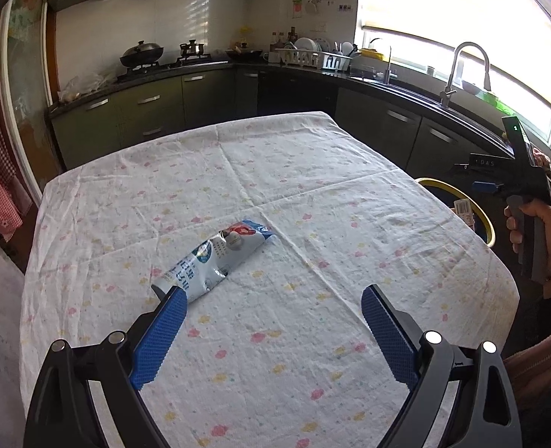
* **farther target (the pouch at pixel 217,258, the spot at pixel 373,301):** The pouch at pixel 217,258
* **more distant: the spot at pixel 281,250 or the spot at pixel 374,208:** The spot at pixel 374,208
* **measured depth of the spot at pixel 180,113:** 51.0in
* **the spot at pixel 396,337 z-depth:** 2.8in
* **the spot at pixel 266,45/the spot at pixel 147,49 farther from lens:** The spot at pixel 266,45
